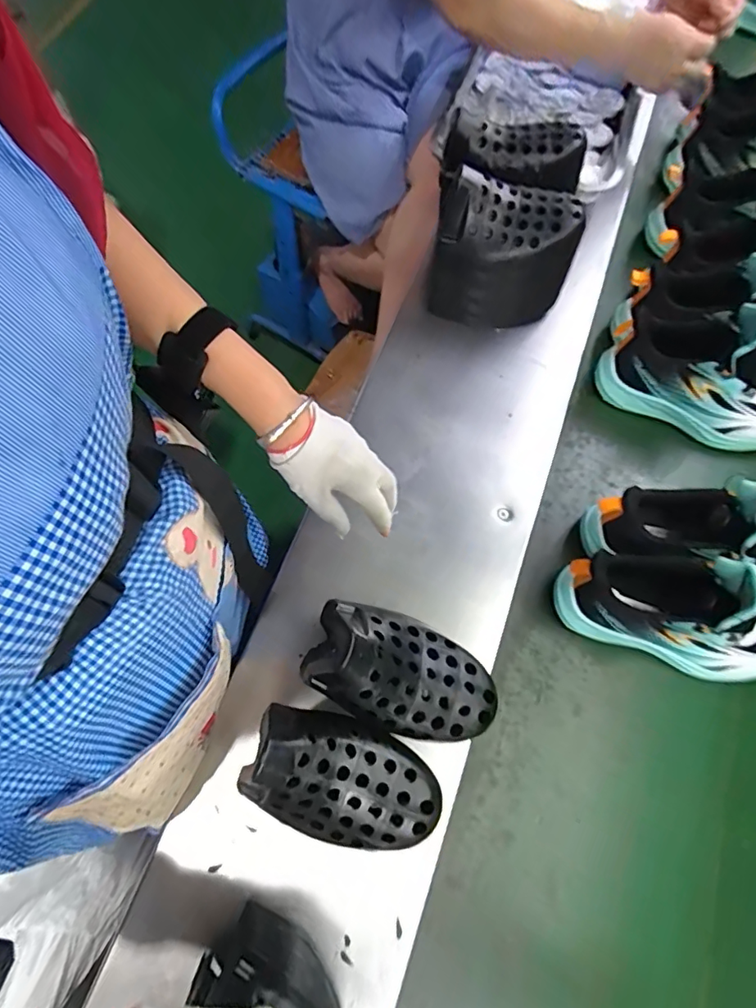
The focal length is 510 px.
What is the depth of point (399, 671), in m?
0.304
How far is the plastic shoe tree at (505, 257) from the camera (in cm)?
61.2
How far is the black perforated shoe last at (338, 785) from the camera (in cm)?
32.2
